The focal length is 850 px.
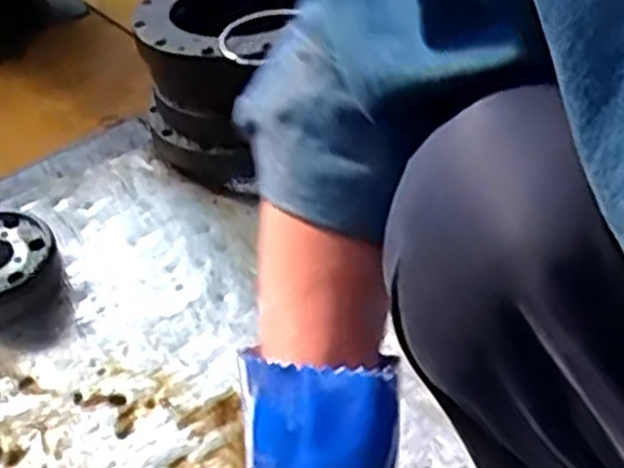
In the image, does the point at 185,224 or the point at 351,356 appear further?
the point at 185,224

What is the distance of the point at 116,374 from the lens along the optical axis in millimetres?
756

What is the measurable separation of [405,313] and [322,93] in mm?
111

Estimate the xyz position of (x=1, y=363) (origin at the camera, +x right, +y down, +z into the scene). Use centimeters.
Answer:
(-27.9, 11.7, 76.0)

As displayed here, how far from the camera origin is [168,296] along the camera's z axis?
81.4 centimetres

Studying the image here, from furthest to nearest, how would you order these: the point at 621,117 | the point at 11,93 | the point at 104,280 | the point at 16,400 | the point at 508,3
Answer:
the point at 11,93 → the point at 104,280 → the point at 16,400 → the point at 508,3 → the point at 621,117

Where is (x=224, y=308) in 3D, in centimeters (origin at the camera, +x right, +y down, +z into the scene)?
(-8.2, 7.1, 79.8)

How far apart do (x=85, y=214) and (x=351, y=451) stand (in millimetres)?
587

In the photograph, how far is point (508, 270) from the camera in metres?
0.268

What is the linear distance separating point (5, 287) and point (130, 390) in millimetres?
152

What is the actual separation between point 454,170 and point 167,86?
582 mm

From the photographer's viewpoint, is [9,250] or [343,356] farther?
[9,250]

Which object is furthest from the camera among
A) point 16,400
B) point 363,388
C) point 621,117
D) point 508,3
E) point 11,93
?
point 11,93

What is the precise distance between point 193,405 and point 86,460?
9.8 centimetres

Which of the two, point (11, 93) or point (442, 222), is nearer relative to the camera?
point (442, 222)

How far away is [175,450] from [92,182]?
31.5 centimetres

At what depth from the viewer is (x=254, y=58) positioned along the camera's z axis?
31.55 inches

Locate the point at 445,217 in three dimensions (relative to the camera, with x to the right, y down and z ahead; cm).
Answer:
(4.6, -0.6, 29.5)

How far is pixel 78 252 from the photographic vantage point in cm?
83.4

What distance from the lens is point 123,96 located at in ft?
3.549

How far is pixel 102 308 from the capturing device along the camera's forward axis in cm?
79.8

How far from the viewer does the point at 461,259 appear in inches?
11.14

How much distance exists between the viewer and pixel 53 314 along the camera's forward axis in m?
0.791
